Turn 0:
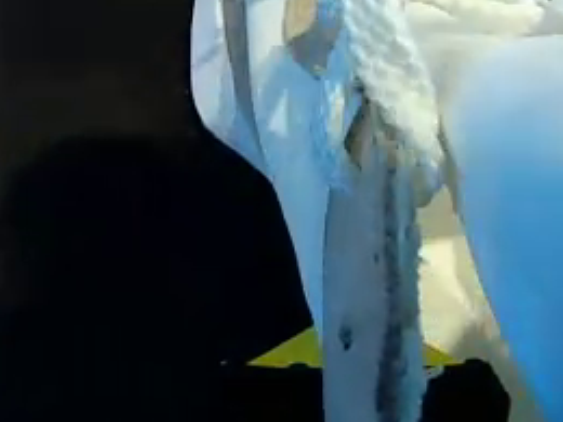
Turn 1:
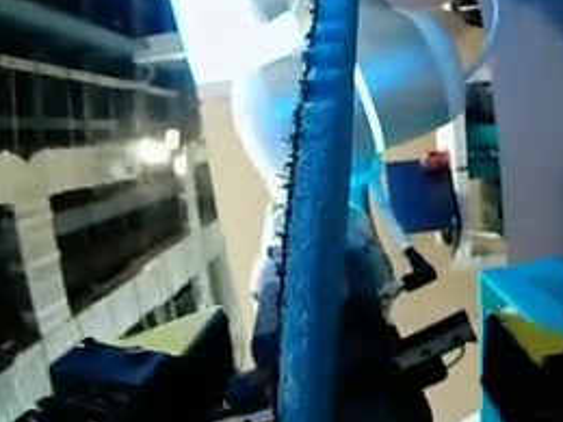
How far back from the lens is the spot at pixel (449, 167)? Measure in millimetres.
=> about 1732mm
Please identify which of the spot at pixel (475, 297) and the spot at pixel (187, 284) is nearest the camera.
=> the spot at pixel (475, 297)
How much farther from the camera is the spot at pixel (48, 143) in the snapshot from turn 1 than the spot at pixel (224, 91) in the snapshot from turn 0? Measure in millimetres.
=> 4918mm
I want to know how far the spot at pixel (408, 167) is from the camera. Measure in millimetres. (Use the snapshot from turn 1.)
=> about 1791mm
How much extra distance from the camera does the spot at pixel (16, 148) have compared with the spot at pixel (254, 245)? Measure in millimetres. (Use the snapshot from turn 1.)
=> about 2007mm
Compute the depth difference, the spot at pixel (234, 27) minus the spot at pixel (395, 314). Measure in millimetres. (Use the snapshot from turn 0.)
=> about 47mm
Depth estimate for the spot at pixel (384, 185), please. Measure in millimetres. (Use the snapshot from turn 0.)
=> about 71mm
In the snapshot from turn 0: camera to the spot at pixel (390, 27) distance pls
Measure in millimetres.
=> about 65mm
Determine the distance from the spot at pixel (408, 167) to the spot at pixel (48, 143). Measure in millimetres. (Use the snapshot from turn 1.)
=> about 4722mm
